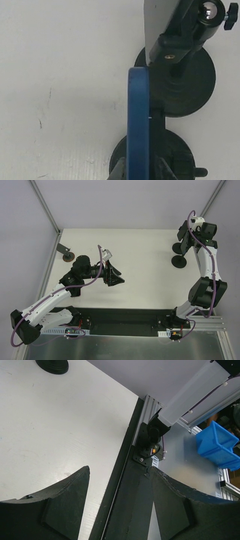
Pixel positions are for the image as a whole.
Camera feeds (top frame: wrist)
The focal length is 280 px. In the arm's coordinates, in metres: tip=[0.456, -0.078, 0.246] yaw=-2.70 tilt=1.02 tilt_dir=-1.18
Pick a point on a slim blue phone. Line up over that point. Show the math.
Slim blue phone: at (138, 108)
Spot straight below the gripper: (142, 164)
Error right in the picture ≈ -0.005 m
Error up in the picture ≈ 0.020 m
Picture right, in the arm's axes = (cos(yaw), sin(yaw)) = (cos(-2.70), sin(-2.70)) = (-0.904, -0.427)
Picture up, in the arm's axes = (-sin(yaw), cos(yaw)) = (0.427, -0.904)
Move = error right × picture right + error up × picture up = -0.005 × (-0.904, -0.427) + 0.020 × (0.427, -0.904) = (0.013, -0.016) m
Goal = tip + move = (0.456, -0.078) + (0.013, -0.016) = (0.469, -0.094) m
Length of the move = √(0.013² + (-0.016)²) = 0.021 m
Lined up already (within 0.02 m)? 0.021 ≥ 0.02, so no
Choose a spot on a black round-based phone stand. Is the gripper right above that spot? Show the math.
Black round-based phone stand: at (183, 87)
Spot straight below the gripper: (142, 164)
Error right in the picture ≈ 0.068 m
Error up in the picture ≈ 0.106 m
Picture right, in the arm's axes = (cos(yaw), sin(yaw)) = (cos(-2.70), sin(-2.70)) = (-0.904, -0.427)
Picture up, in the arm's axes = (-sin(yaw), cos(yaw)) = (0.427, -0.904)
Move = error right × picture right + error up × picture up = 0.068 × (-0.904, -0.427) + 0.106 × (0.427, -0.904) = (-0.016, -0.125) m
Goal = tip + move = (0.456, -0.078) + (-0.016, -0.125) = (0.440, -0.203) m
Length of the move = √((-0.016)² + (-0.125)²) = 0.126 m
Lined up (within 0.02 m)? 0.126 ≥ 0.02, so no
